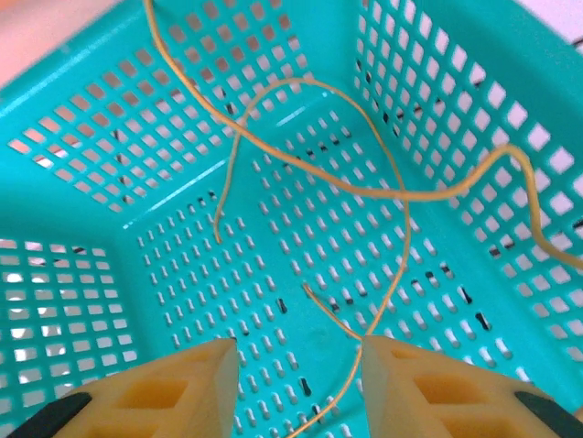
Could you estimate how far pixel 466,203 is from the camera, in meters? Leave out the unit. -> 0.186
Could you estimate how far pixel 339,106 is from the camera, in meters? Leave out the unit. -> 0.244
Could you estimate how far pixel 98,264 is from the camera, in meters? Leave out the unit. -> 0.249
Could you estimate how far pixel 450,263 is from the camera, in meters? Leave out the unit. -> 0.196
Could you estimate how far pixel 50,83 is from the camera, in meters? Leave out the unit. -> 0.178
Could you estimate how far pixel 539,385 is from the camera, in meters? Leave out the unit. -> 0.170
